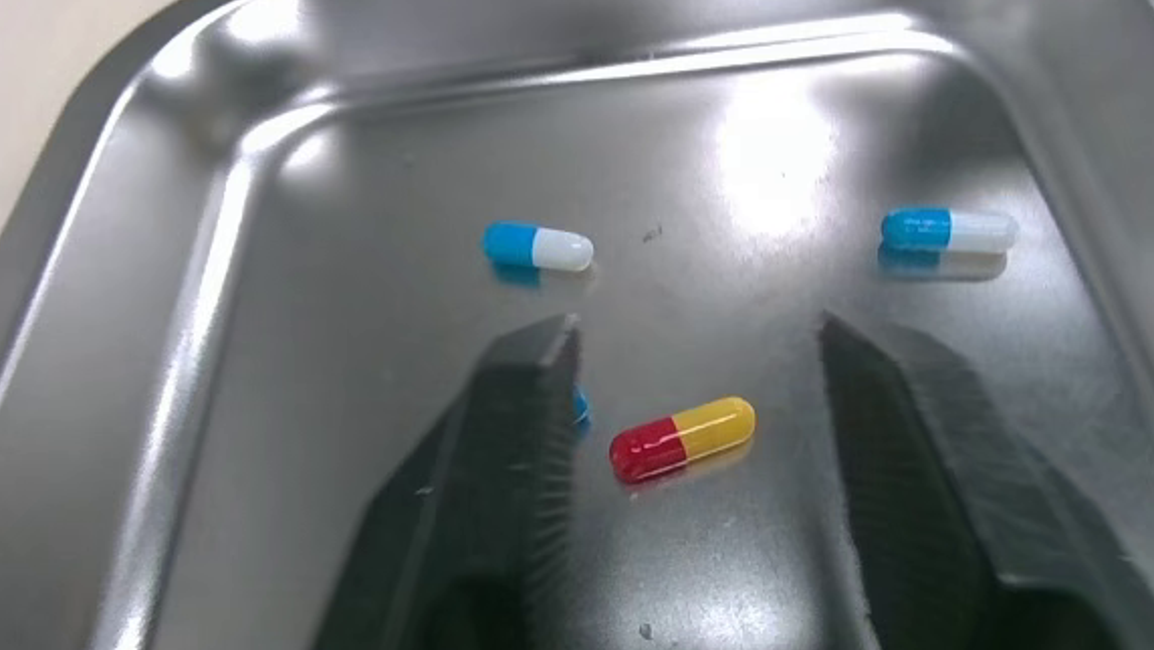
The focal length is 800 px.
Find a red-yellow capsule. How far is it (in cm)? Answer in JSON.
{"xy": [676, 441], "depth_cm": 12.3}
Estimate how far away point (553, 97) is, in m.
0.177
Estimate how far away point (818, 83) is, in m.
0.170
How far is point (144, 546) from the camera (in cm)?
12.3
